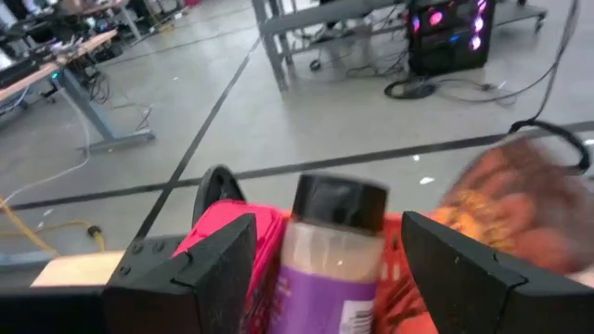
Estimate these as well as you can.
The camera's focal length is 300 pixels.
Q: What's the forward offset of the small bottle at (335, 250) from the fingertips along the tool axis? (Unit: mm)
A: 16 mm in the pointing direction.
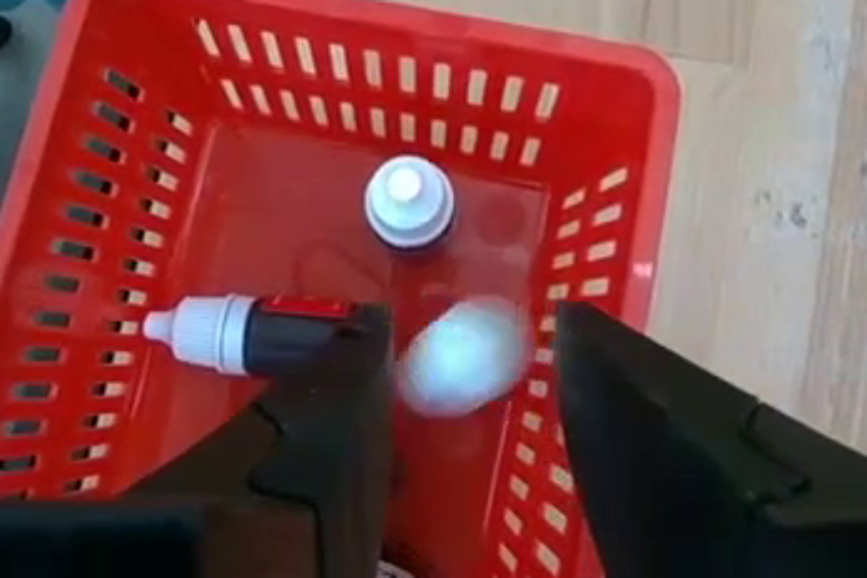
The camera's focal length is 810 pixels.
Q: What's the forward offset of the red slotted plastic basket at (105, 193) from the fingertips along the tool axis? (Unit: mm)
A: 62 mm in the pointing direction.
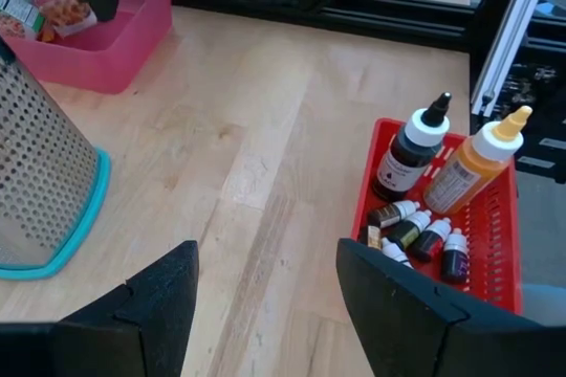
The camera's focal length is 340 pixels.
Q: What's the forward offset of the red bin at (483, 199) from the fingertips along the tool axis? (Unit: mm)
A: 174 mm in the pointing direction.
